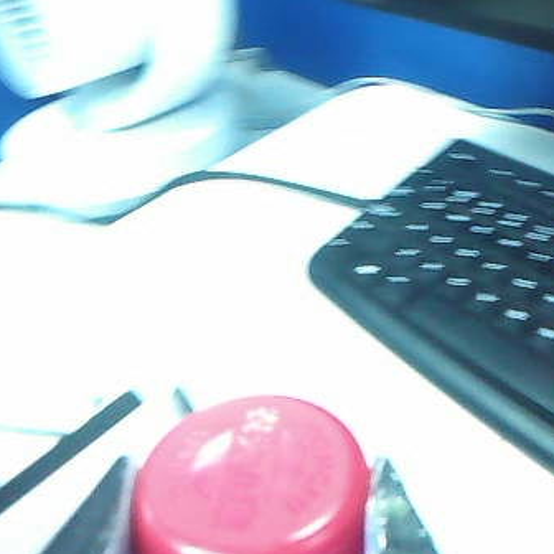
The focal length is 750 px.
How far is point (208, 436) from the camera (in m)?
0.096
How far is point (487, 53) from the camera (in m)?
0.603
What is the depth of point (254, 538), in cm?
8.3
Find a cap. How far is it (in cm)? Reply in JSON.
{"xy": [249, 488], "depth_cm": 8.9}
